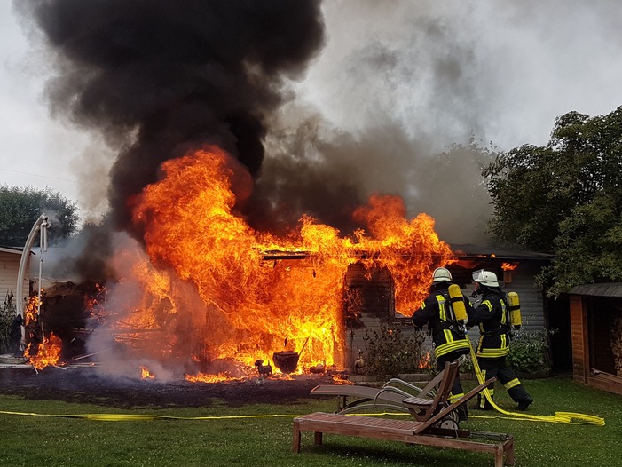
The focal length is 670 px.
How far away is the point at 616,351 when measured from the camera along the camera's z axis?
14237mm

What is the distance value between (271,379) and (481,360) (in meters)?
5.15

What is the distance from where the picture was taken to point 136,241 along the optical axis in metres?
15.3

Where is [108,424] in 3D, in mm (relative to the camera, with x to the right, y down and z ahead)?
(-2505, 2368, 8436)

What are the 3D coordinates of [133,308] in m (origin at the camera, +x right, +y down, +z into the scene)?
(-4.20, 1.77, 16.03)

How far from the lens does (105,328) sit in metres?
15.5

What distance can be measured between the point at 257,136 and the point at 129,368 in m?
6.27

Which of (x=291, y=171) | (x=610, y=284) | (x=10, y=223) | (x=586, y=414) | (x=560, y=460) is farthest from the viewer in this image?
(x=10, y=223)

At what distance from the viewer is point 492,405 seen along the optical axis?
32.5ft

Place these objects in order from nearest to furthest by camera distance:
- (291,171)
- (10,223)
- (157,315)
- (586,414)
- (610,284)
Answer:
(586,414), (610,284), (157,315), (291,171), (10,223)

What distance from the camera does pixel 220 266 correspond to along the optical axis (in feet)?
45.8

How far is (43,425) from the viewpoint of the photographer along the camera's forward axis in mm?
8157

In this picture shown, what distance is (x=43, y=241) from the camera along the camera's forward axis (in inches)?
641

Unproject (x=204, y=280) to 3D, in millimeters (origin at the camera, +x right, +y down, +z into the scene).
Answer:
(-2205, 961, 13961)

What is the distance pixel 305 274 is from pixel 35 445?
8.67 meters

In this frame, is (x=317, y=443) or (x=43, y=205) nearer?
(x=317, y=443)

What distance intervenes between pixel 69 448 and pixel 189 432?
4.98 ft

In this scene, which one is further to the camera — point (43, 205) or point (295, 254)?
point (43, 205)

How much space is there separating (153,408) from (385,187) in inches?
653

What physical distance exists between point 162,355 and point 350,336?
409 centimetres

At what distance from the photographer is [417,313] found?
805 centimetres

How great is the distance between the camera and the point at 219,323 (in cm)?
1439

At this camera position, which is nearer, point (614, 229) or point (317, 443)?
point (317, 443)
